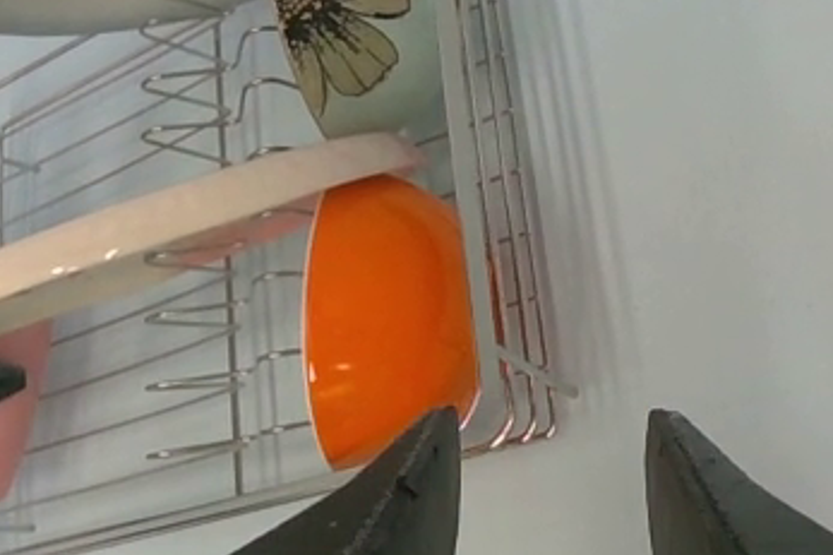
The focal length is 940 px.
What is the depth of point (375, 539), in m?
0.091
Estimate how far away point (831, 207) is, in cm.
36.2
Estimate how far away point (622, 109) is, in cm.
41.2
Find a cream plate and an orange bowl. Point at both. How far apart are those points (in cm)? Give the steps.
Cream plate: at (133, 246), depth ≈ 26.8 cm
Orange bowl: at (390, 356), depth ≈ 30.1 cm
Gap across the image ≈ 7.5 cm
Depth gap = 30.1 - 26.8 = 3.3 cm
Total distance = √(gap across the image² + depth gap²) = √(7.5² + 3.3²) = 8.2 cm
